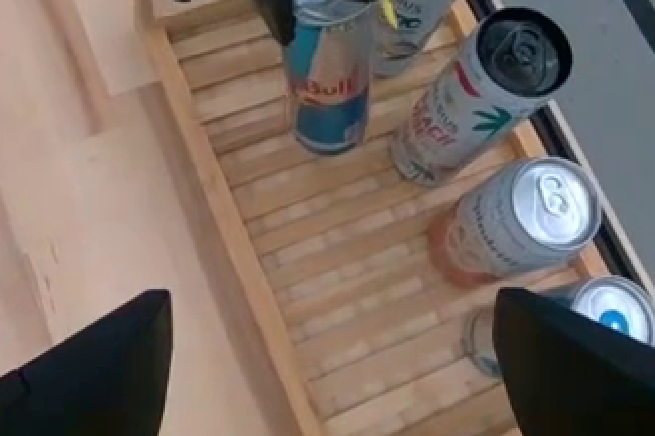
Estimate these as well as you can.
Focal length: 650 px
Cutting away the image from the top down, is the Spindrift can near x=495, y=86 gone before the silver can near x=517, y=226? Yes
When adding a border on one side to centre the silver can near x=517, y=226, which side gets the border, right or left? Right
To move the silver can near x=517, y=226 onto the spot of the blue can near x=328, y=62 by the shortest path, which way does it go in the image, right or left? Left
Scanning the image column by column from right to left, which do you reach first, the blue can near x=328, y=62 or the Spindrift can near x=495, y=86? The Spindrift can
If rows were numbered upward starting from the bottom edge, which of the silver can near x=517, y=226 or the blue can near x=328, y=62 would be in a higher-numbered row? The blue can
